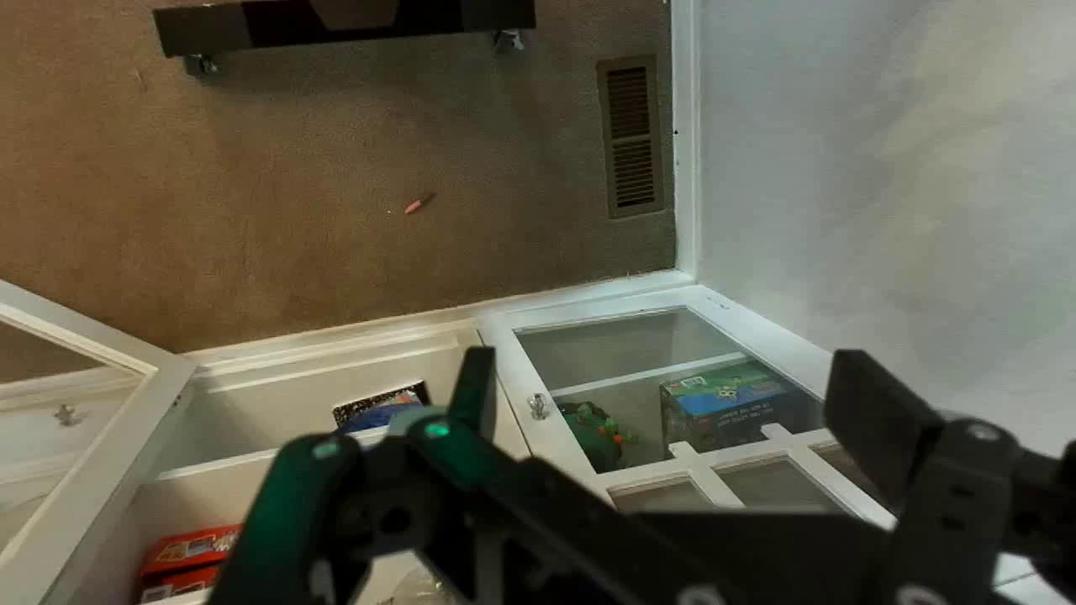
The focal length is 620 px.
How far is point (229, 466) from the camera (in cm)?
92.7
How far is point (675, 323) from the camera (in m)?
1.324
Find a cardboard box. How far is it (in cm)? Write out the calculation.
Location: (719, 404)
Edges: (662, 420), (800, 390)
Apparent size = sqrt((800 - 662)^2 + (420 - 390)^2) = 141 px
Real size: about 22.6 cm
Depth = focal length * real size / apparent size = 620 * 22.6 / 141 = 99.4 cm
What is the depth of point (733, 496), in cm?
70.0
